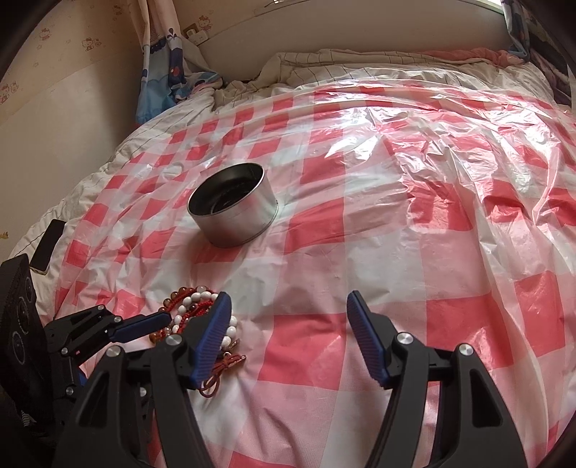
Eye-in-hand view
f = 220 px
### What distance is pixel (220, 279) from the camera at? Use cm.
Somewhere near 20.3 cm.

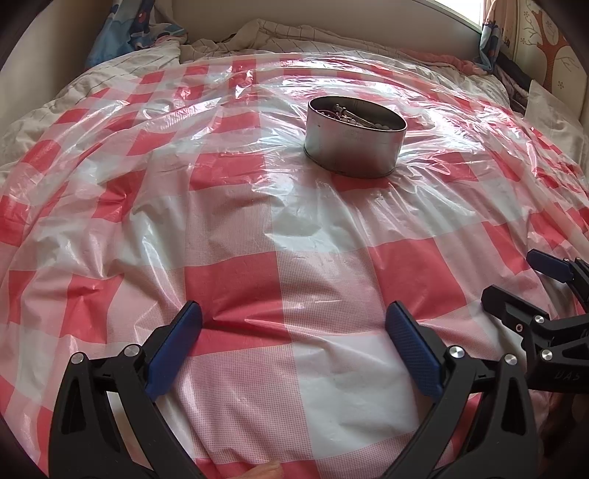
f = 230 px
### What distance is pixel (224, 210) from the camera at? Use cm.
Somewhere near 14.1 cm.

